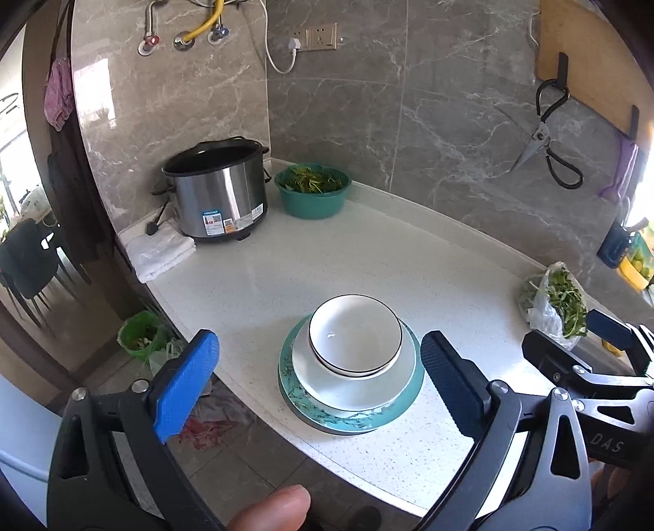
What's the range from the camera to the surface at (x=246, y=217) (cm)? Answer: 56.0 centimetres
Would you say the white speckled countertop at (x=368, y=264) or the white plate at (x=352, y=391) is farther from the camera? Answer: The white speckled countertop
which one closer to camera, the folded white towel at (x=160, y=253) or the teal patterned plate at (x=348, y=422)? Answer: The teal patterned plate
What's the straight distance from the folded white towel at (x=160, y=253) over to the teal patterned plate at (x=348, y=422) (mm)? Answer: 536 millimetres
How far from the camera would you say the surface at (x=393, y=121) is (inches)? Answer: 20.9 inches
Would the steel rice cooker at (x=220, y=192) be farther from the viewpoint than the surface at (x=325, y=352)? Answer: Yes
